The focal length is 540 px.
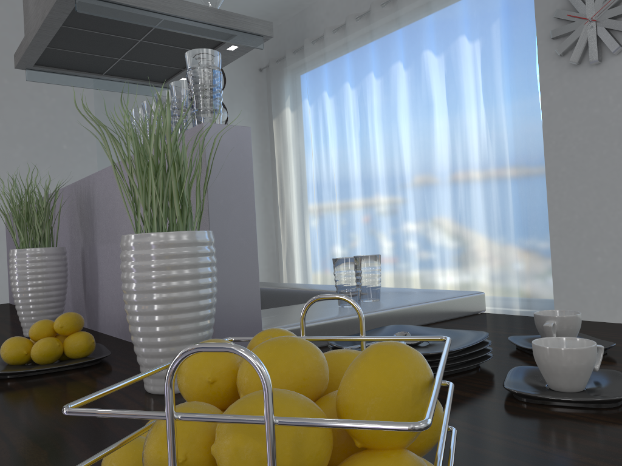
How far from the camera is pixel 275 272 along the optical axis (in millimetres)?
6169

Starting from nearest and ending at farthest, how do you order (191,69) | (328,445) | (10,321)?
(328,445)
(191,69)
(10,321)

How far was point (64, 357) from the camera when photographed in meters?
1.08

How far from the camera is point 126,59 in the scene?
8.87 ft

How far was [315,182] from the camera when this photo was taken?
538 centimetres

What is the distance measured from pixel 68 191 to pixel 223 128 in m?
0.96

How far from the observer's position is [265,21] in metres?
2.47

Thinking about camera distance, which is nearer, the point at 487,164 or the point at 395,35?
the point at 487,164

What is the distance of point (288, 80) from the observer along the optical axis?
5689mm

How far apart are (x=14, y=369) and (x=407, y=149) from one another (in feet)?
12.6

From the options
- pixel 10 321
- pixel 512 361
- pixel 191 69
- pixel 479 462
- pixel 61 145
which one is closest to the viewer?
pixel 479 462

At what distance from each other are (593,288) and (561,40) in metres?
1.54

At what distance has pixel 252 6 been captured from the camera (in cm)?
549

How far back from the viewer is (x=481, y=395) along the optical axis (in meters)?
0.72

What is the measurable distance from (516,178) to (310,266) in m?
2.48

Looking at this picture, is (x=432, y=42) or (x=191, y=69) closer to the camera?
(x=191, y=69)

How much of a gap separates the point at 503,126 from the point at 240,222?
3.25 metres

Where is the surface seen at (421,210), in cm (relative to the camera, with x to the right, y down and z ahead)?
(89, -18, 434)

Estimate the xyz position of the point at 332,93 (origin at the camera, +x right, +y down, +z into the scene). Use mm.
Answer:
(206, -1330, 5139)

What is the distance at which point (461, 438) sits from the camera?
0.57 metres

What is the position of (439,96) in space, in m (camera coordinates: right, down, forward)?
(1.00, -1.06, 4.18)

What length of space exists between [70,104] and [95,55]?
5.39ft

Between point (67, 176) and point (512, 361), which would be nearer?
point (512, 361)
